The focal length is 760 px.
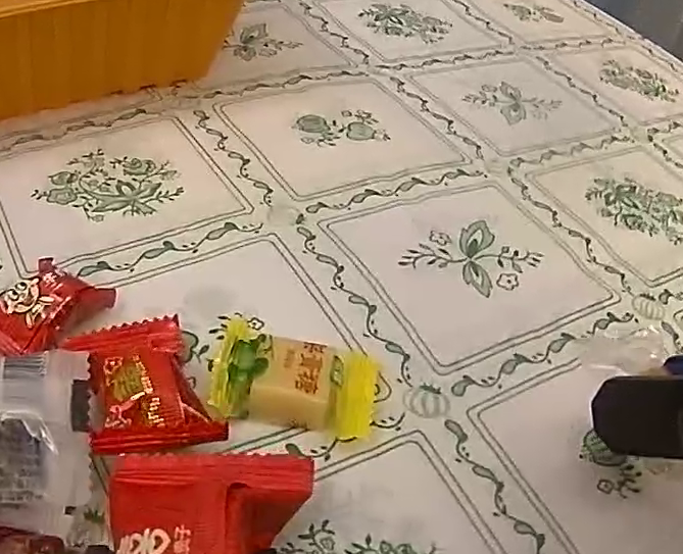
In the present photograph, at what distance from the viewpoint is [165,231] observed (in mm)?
255

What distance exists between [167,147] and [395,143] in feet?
0.305

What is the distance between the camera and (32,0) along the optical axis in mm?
244

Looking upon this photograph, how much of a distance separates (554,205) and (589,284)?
45 mm

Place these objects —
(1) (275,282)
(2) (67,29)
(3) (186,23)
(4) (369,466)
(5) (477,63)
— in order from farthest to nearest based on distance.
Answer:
(5) (477,63) → (3) (186,23) → (2) (67,29) → (1) (275,282) → (4) (369,466)

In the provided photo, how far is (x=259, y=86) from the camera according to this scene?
337mm

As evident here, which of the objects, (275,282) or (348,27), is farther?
(348,27)

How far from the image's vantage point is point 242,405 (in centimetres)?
20.0

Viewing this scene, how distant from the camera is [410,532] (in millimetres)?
185

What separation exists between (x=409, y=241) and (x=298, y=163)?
0.058 metres

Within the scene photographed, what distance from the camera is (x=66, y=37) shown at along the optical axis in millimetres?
272

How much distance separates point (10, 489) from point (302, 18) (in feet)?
1.029

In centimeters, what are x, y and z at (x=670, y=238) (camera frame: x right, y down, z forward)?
(13.9, -2.0, 30.1)

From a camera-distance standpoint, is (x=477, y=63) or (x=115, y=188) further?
(x=477, y=63)

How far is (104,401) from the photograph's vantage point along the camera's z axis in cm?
18.0

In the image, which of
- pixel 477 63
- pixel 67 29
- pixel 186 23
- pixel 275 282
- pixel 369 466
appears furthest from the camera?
pixel 477 63

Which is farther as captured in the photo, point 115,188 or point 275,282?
point 115,188

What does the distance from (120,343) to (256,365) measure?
3.8 centimetres

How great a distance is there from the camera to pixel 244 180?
28.3cm

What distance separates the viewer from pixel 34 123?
29.8 cm

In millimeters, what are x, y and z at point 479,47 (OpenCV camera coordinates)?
(79, -127, 407)

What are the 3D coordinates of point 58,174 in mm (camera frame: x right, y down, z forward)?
(-105, -41, 272)

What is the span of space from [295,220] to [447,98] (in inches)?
5.06
